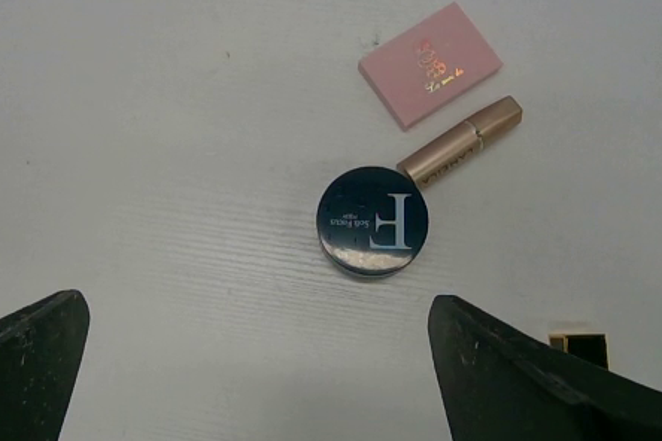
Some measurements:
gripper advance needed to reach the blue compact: 5 in
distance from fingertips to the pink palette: 10 in
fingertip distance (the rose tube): 9 in
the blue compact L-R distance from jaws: right: 2 in
